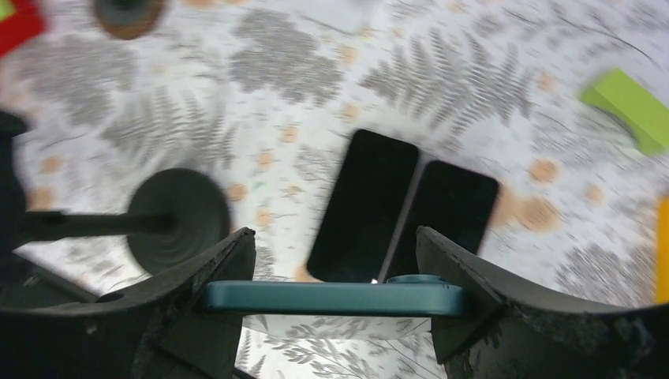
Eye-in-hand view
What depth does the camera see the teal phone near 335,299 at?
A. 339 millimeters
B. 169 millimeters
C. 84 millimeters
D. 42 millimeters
C
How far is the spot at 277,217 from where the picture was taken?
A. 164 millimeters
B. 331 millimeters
B
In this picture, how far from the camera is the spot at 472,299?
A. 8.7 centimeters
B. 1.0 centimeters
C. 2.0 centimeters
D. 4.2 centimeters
A
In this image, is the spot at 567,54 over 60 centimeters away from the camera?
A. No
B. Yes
A
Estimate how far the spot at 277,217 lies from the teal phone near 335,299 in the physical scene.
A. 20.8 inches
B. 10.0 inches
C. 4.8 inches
B
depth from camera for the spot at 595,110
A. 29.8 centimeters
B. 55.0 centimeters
A
